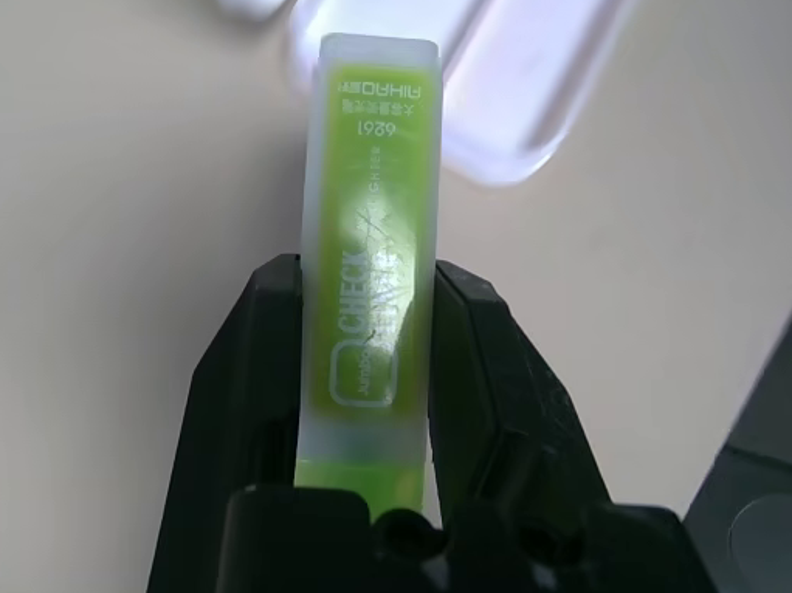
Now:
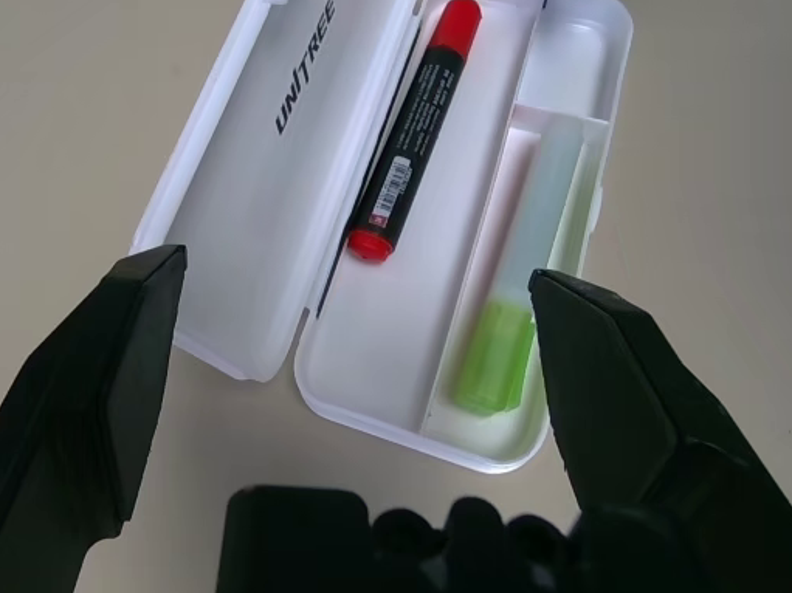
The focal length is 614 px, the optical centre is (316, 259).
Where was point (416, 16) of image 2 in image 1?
out of view
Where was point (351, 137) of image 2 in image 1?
out of view
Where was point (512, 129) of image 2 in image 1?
out of view
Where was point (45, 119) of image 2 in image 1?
out of view
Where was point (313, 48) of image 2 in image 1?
out of view
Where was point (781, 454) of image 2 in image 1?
[782, 202]
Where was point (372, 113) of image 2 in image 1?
out of view
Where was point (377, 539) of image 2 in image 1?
on the gripper
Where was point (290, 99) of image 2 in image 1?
out of view
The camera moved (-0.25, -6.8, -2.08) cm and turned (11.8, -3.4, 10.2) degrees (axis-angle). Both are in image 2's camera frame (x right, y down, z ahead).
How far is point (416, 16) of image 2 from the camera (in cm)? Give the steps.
Same point in image 1: out of view, so can't triangulate
Depth: about 25.9 cm
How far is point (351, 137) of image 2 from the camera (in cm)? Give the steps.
Same point in image 1: out of view, so can't triangulate
Depth: about 23.4 cm
